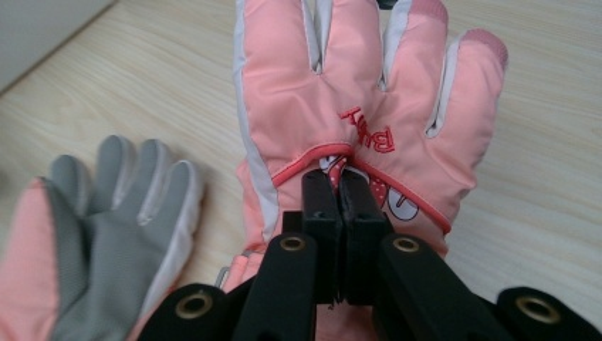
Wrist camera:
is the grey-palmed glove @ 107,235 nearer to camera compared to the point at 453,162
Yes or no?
no

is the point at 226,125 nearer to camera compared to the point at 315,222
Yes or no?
no

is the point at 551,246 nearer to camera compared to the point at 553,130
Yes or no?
yes

